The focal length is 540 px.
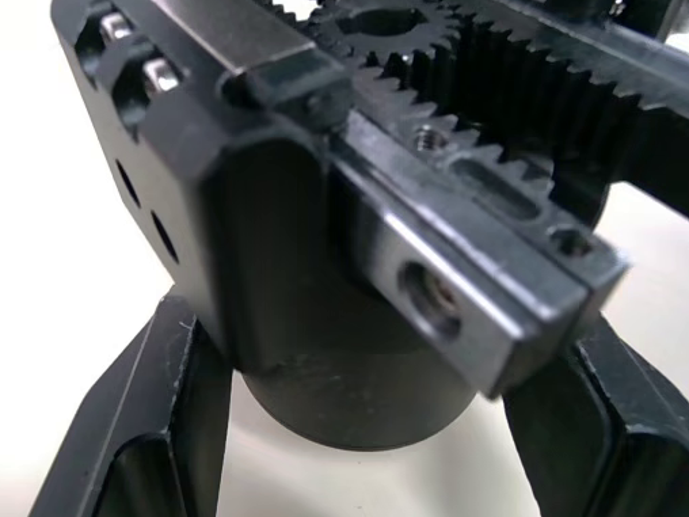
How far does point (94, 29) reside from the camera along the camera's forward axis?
0.191ft

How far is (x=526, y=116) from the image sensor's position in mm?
62

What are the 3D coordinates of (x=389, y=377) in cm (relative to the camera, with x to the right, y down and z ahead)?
(0.6, 1.7, 7.7)

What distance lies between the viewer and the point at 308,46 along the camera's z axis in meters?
0.052

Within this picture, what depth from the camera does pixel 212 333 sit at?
0.061m

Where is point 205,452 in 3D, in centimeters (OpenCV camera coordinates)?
(-1.8, 2.5, 7.0)

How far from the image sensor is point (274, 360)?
0.208 ft

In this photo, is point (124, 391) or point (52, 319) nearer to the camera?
point (124, 391)

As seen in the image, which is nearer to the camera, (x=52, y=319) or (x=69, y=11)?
(x=69, y=11)

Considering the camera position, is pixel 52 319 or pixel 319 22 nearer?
pixel 319 22

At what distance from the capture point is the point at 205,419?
0.070 m

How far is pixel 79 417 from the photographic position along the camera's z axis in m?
0.061

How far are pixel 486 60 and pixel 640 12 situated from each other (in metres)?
0.019

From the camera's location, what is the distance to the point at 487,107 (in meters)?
0.064

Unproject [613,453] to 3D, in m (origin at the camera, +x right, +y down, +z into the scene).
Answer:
(0.031, 0.022, 0.063)

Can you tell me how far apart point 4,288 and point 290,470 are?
0.306ft

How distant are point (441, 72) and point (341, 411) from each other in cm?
5.2

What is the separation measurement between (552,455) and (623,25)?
0.181 ft

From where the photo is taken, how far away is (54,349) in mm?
124
